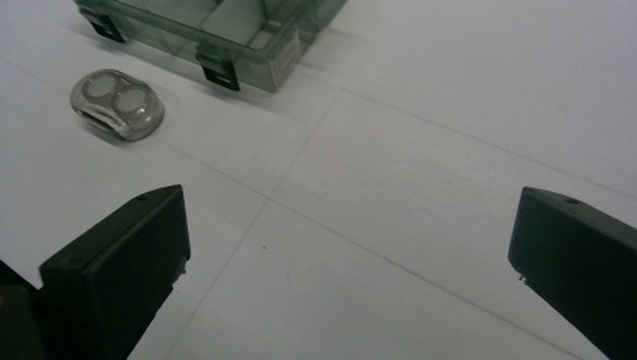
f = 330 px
| distance camera to the point at (538, 161) | 19 cm. |
| Euclidean distance the point at (376, 246) to the point at (493, 300) | 6 cm. |
| distance from camera to the point at (386, 338) | 16 cm. |
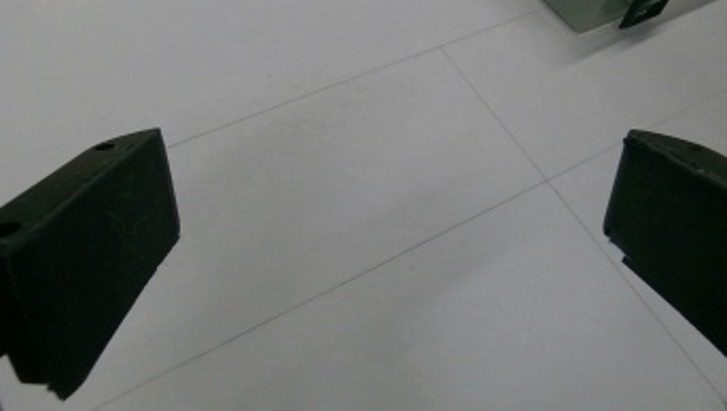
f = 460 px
| distance camera to the point at (554, 234) | 20 cm. |
| Euclidean distance the point at (340, 7) to the point at (622, 113) | 16 cm. |
| distance from camera to the point at (596, 62) | 25 cm. |
